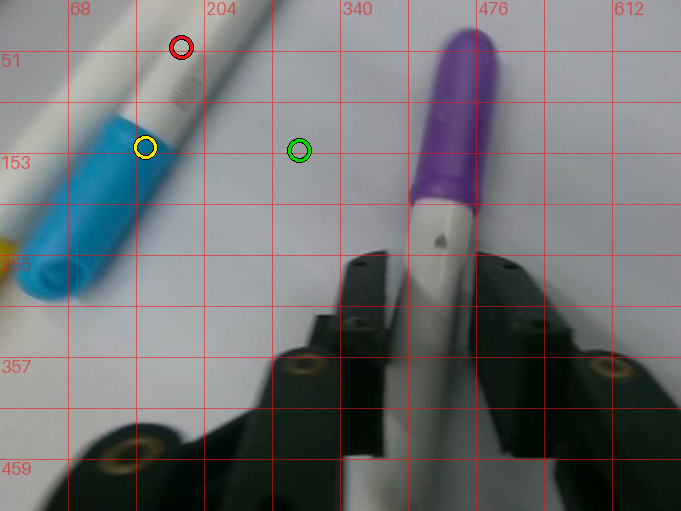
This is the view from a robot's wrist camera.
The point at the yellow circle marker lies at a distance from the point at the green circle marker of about 3.8 cm.
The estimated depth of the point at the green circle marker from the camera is 12.7 cm.
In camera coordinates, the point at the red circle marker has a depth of 12.5 cm.
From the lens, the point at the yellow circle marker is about 12.1 cm away.
